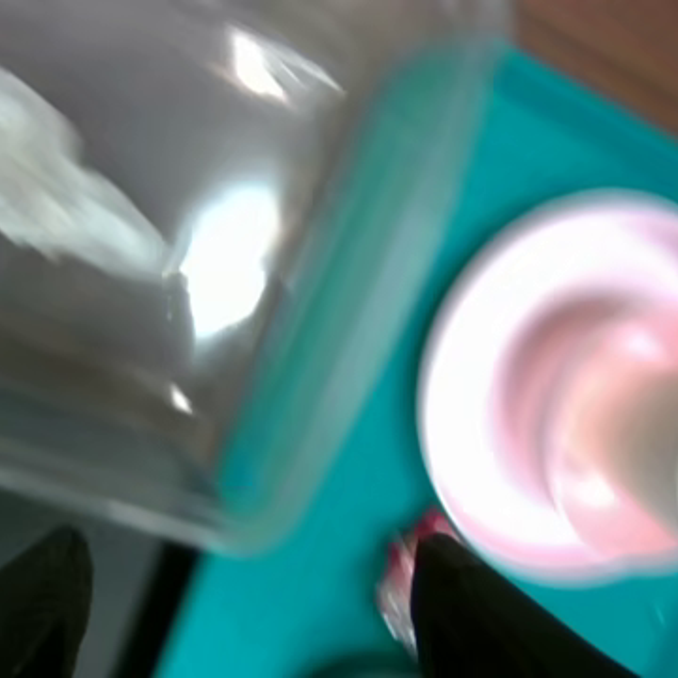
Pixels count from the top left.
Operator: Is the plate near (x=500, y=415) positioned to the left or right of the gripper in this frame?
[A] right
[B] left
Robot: A
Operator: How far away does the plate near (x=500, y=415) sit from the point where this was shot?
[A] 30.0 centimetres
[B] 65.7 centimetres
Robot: A
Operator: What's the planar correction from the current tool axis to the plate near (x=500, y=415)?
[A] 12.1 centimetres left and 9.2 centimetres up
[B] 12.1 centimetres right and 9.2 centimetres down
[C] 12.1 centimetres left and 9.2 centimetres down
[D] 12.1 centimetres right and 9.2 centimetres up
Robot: B
